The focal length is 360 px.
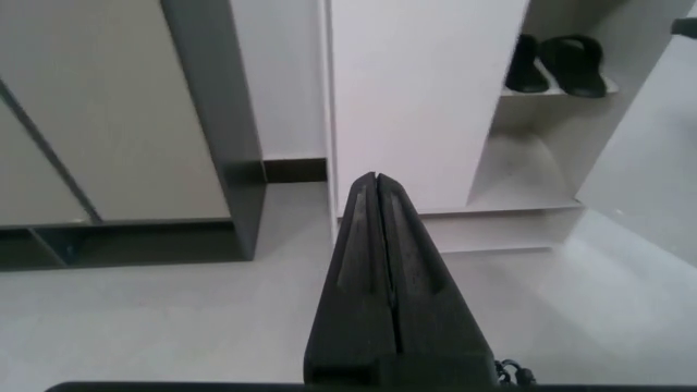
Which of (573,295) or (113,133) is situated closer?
(113,133)

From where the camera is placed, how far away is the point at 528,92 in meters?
0.526

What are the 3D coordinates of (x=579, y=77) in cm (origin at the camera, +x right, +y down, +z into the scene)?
(34.8, -18.6, 53.2)

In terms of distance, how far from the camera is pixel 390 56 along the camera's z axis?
17.07 inches

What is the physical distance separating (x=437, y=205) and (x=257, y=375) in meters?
0.397

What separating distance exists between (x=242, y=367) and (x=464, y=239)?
465 mm

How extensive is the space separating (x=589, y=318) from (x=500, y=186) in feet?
0.898

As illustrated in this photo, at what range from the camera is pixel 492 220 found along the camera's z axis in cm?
74.2

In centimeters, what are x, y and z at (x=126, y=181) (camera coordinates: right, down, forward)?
(-33.9, -3.1, 54.2)

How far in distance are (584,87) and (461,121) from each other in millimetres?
192

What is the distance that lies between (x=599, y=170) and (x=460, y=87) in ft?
0.982

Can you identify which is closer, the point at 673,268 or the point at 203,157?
the point at 203,157

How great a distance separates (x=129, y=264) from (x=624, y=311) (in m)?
0.914

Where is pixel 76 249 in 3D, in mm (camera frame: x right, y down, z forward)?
(-520, 92, 677)

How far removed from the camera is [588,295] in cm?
64.8

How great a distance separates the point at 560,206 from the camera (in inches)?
24.62

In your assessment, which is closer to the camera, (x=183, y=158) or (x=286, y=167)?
(x=183, y=158)

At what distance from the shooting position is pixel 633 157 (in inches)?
20.67

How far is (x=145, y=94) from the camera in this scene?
451 millimetres

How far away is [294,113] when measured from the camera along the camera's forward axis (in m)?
0.764

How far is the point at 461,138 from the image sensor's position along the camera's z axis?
52.2 centimetres
